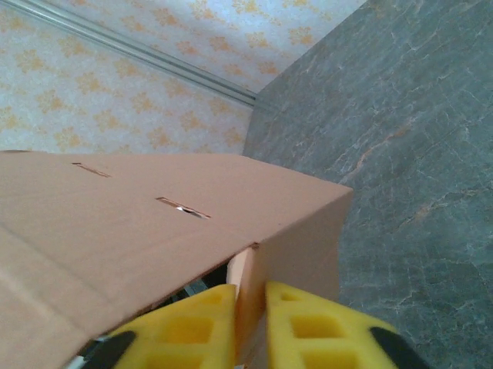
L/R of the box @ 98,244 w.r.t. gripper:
left
